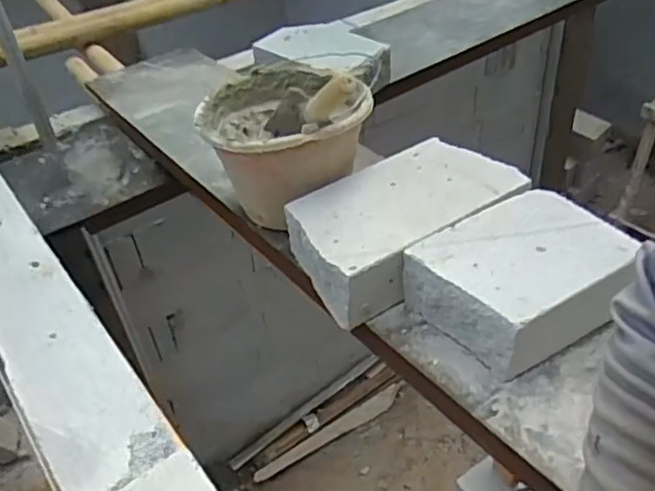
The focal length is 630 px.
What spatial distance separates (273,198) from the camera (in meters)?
1.032

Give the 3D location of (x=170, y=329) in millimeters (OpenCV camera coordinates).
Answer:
(-581, 310, 2365)

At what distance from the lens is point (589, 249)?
2.723 ft

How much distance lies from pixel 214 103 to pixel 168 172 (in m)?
0.362

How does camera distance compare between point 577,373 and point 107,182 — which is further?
point 107,182

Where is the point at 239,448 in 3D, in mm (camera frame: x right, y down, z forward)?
(-392, 904, 2819)

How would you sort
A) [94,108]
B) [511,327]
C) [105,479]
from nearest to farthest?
[105,479] → [511,327] → [94,108]

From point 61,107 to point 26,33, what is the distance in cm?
26.5

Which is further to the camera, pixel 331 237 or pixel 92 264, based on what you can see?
pixel 92 264

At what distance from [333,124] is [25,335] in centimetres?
54.1

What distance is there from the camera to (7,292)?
0.654 meters

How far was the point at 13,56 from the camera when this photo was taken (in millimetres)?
1537

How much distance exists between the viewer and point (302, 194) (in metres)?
1.023

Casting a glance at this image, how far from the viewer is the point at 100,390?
0.549 m

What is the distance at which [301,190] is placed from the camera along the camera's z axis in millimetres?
1023

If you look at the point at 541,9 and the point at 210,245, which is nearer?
the point at 541,9

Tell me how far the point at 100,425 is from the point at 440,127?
2363 millimetres

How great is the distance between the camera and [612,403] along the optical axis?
331 mm

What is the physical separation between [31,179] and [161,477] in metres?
1.129

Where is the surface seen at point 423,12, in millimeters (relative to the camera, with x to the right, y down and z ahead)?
(288, -701, 1892)

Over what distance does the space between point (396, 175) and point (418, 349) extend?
0.294 m

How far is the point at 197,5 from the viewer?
2.113m

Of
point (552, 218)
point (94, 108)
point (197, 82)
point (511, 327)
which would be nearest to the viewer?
point (511, 327)
